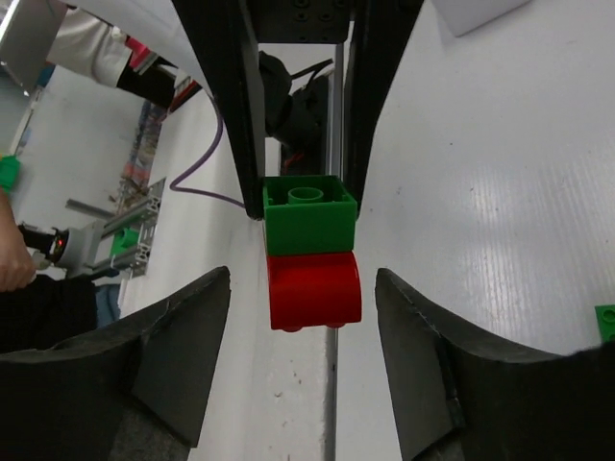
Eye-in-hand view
Given the location of the green lego seen at (x=310, y=210), what camera-frame translation (left/right, up/down, forward/back) would bring the red lego seen at (x=314, y=288) to it? Give it in centimeters. No need to be exact.
Answer: left 0 centimeters, then up 3 centimeters, then back 0 centimeters
Quick check: is the green lego seen at (x=310, y=210) more than 1 centimeter wide? Return a boolean.
Answer: true
Please say whether the red lego seen at (x=314, y=288) is too wide for gripper fingers that open to 2 centimeters. Return a boolean.
Answer: true
